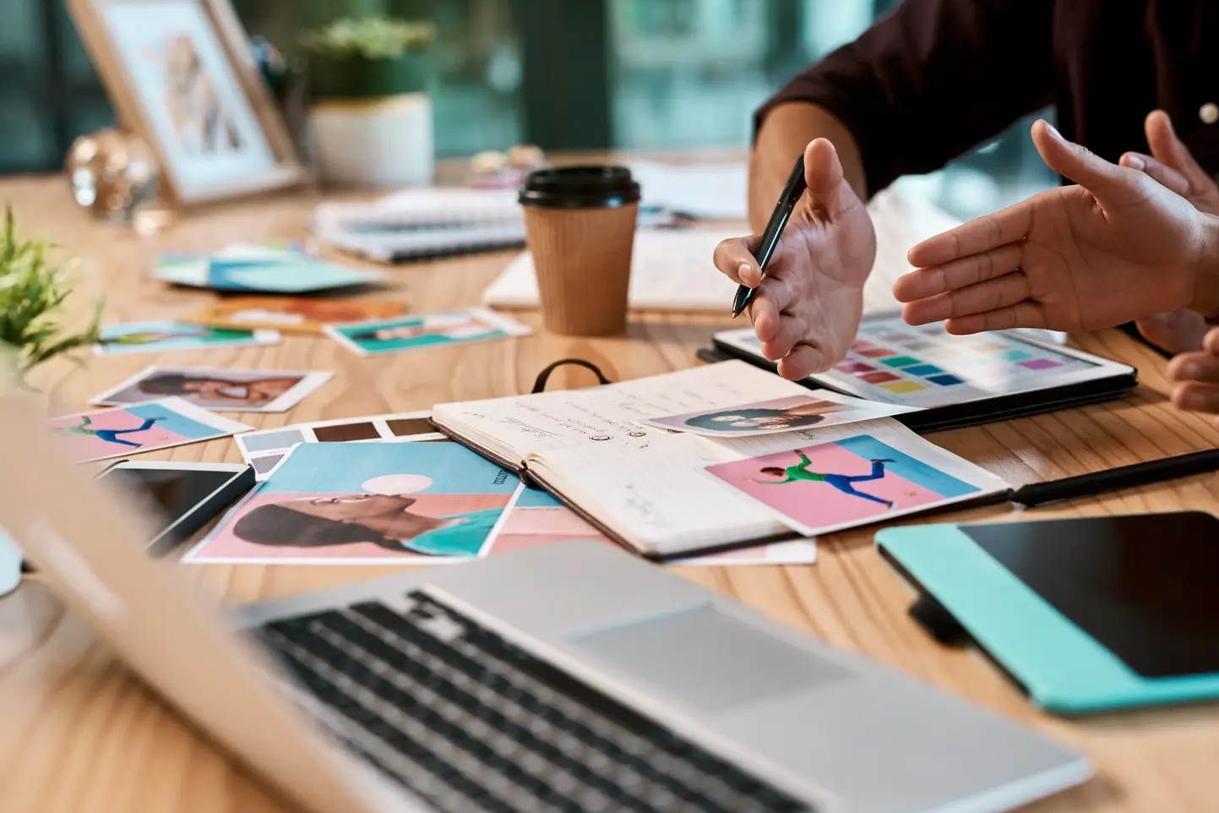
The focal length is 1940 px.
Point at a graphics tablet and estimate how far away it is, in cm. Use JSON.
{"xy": [957, 371], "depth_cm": 104.0}
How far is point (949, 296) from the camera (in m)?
1.02
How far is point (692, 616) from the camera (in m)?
0.77
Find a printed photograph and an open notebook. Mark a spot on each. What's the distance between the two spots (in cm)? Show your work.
Printed photograph: at (367, 506), depth ~ 88.2 cm
Open notebook: at (672, 463), depth ~ 90.5 cm
Difference across the image ~ 14.0 cm
Depth difference = 90.5 - 88.2 = 2.3 cm
Total distance = sqrt(difference across the image**2 + depth difference**2) = sqrt(14.0**2 + 2.3**2) = 14.2 cm
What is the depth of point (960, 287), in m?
1.02
